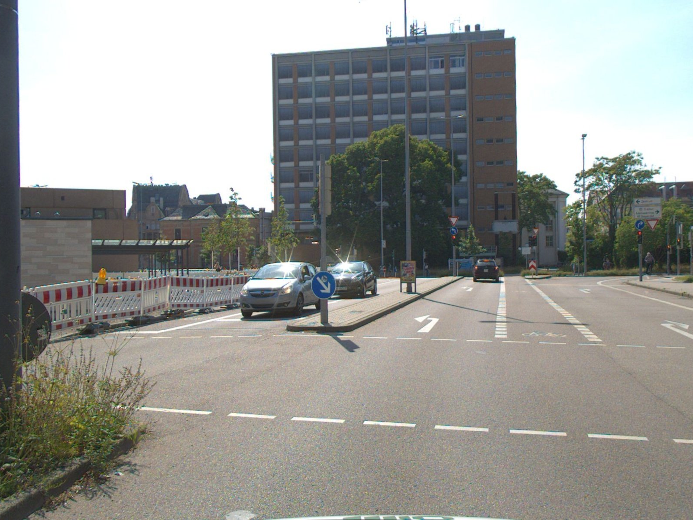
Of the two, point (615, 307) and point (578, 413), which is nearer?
point (578, 413)

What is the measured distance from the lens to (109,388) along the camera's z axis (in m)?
5.65

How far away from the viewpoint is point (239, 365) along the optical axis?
1027 cm

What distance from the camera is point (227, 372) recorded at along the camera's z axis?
9.62 m

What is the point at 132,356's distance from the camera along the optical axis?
38.5ft

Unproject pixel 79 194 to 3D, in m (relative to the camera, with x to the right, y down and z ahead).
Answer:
(-22.00, -5.15, 58.07)

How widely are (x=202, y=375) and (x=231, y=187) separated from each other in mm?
34296

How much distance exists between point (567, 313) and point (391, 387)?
1254 cm

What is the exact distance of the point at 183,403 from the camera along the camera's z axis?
749cm

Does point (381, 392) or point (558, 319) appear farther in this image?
point (558, 319)

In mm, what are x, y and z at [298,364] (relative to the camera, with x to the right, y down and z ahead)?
(-713, 1472, 10386)

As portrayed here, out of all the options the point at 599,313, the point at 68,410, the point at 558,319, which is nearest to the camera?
the point at 68,410

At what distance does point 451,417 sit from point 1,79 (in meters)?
4.74

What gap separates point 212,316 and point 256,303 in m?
2.25

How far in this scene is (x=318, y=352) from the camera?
38.4 ft

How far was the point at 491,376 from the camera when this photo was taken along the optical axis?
934cm

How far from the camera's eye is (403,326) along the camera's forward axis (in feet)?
53.1

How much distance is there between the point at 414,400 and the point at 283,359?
3.61m

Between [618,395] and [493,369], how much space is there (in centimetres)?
226

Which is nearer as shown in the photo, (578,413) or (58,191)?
(578,413)

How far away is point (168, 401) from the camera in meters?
7.64

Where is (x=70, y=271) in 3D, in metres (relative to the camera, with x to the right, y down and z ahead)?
(-8.78, 0.36, 22.50)

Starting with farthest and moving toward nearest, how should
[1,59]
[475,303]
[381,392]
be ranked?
[475,303], [381,392], [1,59]
